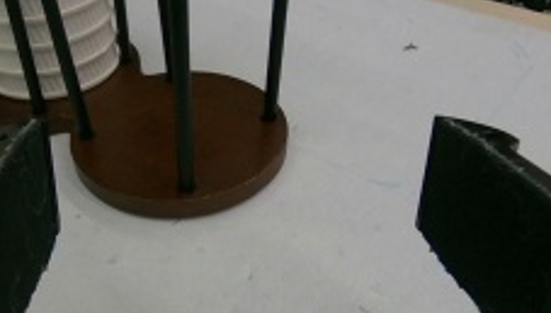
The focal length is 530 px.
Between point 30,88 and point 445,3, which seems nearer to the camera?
point 30,88

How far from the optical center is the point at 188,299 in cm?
19.4

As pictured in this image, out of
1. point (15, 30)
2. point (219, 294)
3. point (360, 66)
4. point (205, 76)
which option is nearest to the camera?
point (219, 294)

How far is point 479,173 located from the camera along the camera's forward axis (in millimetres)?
98

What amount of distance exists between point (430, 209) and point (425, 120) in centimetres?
18.5

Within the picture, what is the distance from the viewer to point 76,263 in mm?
203

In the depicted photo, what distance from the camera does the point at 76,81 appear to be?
0.227 m

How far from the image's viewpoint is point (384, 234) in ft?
0.742

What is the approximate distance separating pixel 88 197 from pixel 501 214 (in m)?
0.186

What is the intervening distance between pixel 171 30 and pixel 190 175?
0.065 m

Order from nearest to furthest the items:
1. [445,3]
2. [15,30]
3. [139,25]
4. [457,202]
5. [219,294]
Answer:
[457,202] → [219,294] → [15,30] → [139,25] → [445,3]

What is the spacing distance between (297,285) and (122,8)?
0.599 feet

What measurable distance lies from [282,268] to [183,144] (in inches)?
2.46

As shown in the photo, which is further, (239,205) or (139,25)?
(139,25)

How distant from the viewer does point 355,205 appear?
23.9cm

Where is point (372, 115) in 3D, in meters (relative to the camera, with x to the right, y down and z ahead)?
(0.050, -0.022, 0.293)

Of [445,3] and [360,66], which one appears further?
[445,3]

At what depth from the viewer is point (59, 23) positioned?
0.688 ft

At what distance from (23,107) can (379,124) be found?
0.618 ft

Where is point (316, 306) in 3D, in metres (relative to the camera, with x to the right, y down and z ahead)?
(0.015, 0.055, 0.196)

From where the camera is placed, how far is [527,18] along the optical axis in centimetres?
39.3

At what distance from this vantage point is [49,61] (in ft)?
0.849

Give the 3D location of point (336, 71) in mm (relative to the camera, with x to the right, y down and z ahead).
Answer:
(35, -51, 328)
